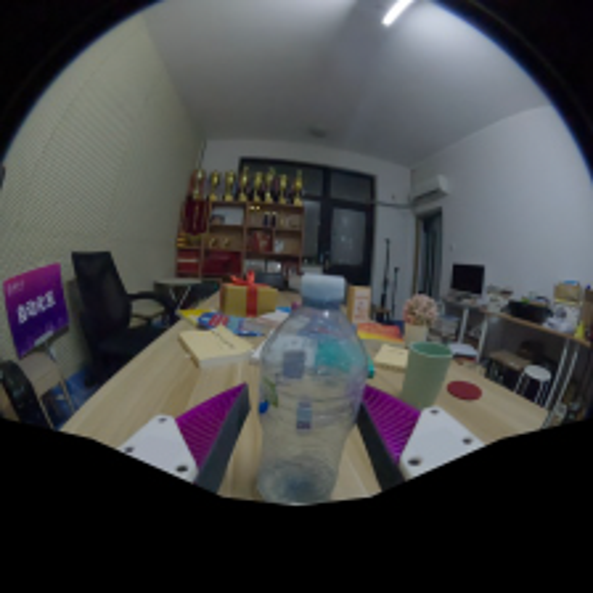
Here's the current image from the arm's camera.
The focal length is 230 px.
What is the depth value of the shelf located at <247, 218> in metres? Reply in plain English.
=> The camera depth at the shelf located at <247, 218> is 3.09 meters.
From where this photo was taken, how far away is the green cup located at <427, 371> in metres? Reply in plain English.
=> The range from the camera to the green cup located at <427, 371> is 0.29 meters.
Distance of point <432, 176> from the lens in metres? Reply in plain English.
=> Point <432, 176> lies at roughly 2.93 meters from the camera.
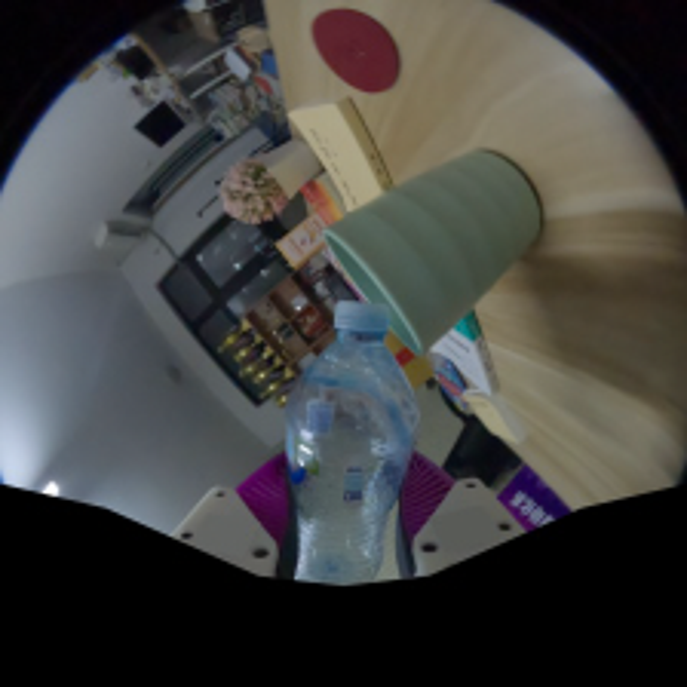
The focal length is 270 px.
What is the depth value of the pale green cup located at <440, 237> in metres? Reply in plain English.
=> The camera depth at the pale green cup located at <440, 237> is 0.10 meters.
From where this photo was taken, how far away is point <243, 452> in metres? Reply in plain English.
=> The range from the camera to point <243, 452> is 3.17 meters.
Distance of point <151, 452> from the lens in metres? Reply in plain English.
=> Point <151, 452> lies at roughly 1.85 meters from the camera.
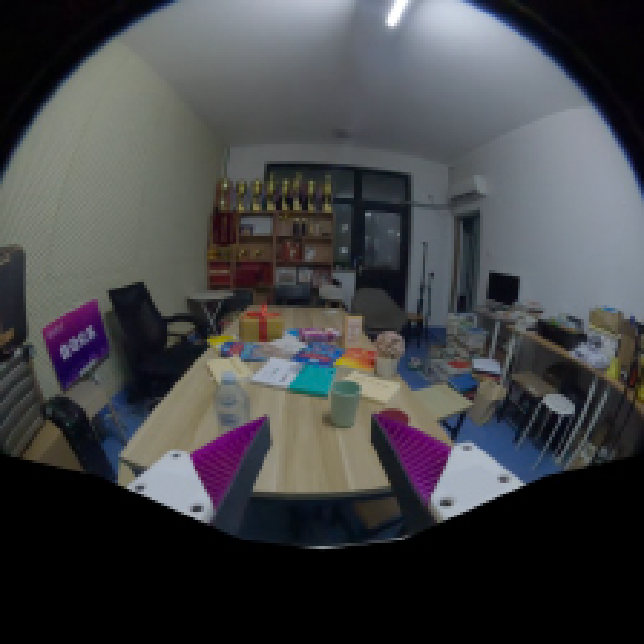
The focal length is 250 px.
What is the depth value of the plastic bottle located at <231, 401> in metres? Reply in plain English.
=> The camera depth at the plastic bottle located at <231, 401> is 0.41 meters.
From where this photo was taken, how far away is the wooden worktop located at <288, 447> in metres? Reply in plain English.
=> The range from the camera to the wooden worktop located at <288, 447> is 0.53 meters.
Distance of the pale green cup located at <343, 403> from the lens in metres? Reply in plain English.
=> The pale green cup located at <343, 403> lies at roughly 0.59 meters from the camera.
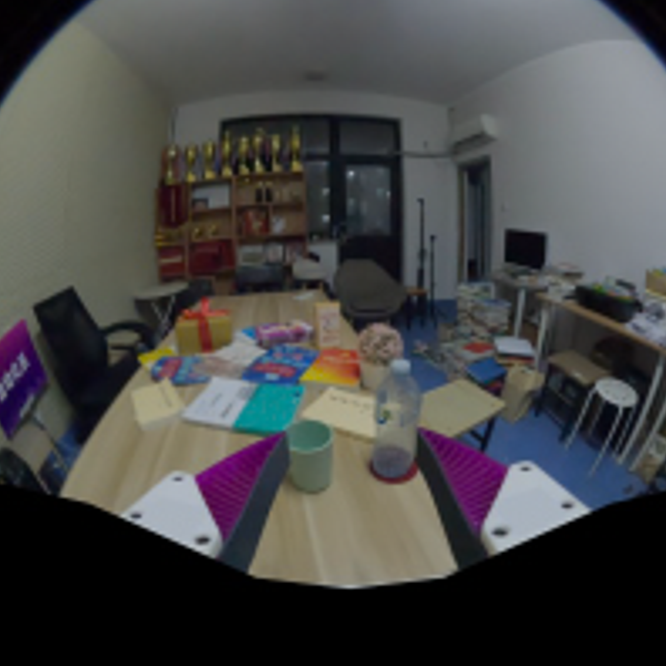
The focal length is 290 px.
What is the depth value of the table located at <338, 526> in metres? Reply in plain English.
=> The camera depth at the table located at <338, 526> is 0.37 meters.
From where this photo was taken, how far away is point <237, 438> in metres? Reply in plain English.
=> The range from the camera to point <237, 438> is 0.56 meters.
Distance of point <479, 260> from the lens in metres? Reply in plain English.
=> Point <479, 260> lies at roughly 3.57 meters from the camera.
